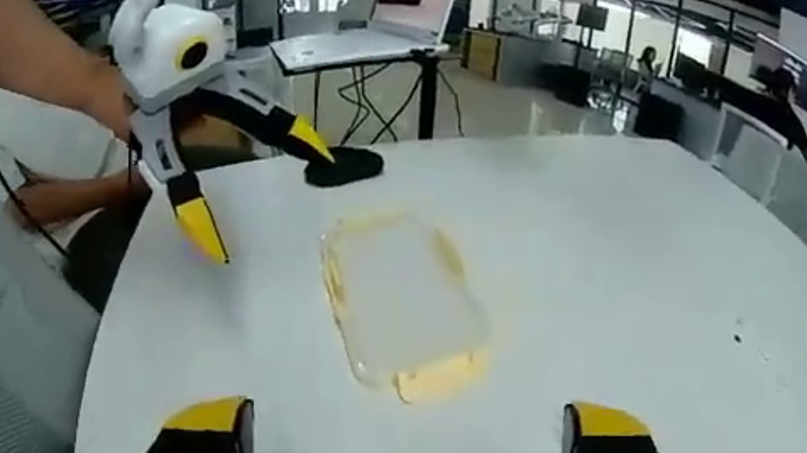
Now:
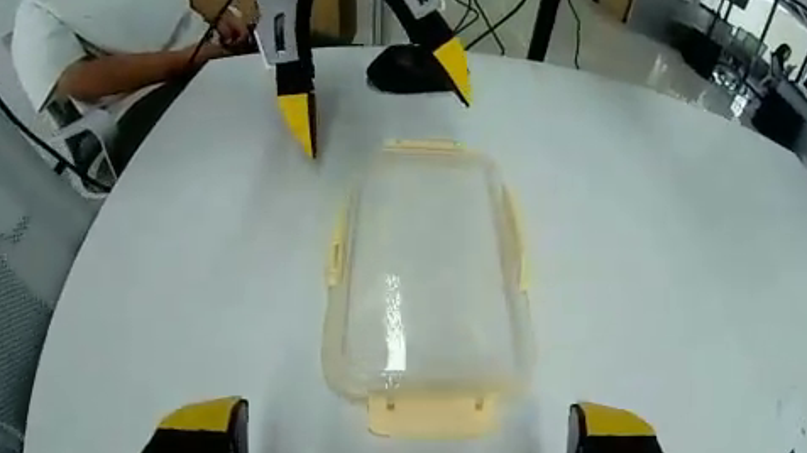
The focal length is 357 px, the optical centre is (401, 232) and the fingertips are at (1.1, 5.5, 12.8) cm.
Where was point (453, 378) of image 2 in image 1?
[443, 352]
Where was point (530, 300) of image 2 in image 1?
[479, 298]
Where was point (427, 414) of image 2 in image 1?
[439, 374]
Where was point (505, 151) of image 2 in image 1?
[428, 208]
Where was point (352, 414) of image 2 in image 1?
[384, 395]
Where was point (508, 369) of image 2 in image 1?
[478, 338]
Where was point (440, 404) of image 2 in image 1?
[444, 364]
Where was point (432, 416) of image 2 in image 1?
[442, 375]
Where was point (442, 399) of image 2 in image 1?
[443, 361]
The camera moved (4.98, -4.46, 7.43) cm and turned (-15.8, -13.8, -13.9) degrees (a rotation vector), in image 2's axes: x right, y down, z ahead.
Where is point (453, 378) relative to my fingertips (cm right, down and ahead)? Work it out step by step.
In image 1: (443, 352)
Lens distortion: small
Corrected for the turn = (443, 352) rotated by (15.8, 13.8, 13.9) degrees = (510, 270)
Shift in y = 270 - 378 = -108 px
Pixels from centre = 270 - 232 = 38 px
Depth = (focal length · move down - pixels from centre · move ahead) / shift = (357 · (-4.46) - 38 · 7.43) / (-108) = (-1592.22 - 282.34) / (-108) = -1874.56 / (-108) = 17.4 cm
Right of the camera ≈ 2.7 cm
Down from the camera ≈ 7.6 cm
From the fingertips = (right, down, depth) - fingertips = (2.7, 7.6, 17.4) - (1.1, 5.5, 12.8) = (1.6, 2.1, 4.6) cm
If I closed now, would that point be between the fingertips? no
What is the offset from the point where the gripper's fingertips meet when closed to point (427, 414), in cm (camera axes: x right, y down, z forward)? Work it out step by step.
In image 1: (439, 374)
Lens distortion: significant, but it mostly cancels in the depth
Corrected for the turn = (439, 374) rotated by (15.8, 13.8, 13.9) degrees = (500, 288)
Shift in y = 288 - 414 = -126 px
Pixels from centre = 288 - 232 = 56 px
Depth = (focal length · move down - pixels from centre · move ahead) / shift = (357 · (-4.46) - 56 · 7.43) / (-126) = (-1592.22 - 416.08) / (-126) = -2008.3 / (-126) = 15.9 cm
Right of the camera ≈ 1.3 cm
Down from the camera ≈ 8.9 cm
From the fingertips = (right, down, depth) - fingertips = (1.3, 8.9, 15.9) - (1.1, 5.5, 12.8) = (0.2, 3.4, 3.1) cm
If I closed now, would that point be between the fingertips? no
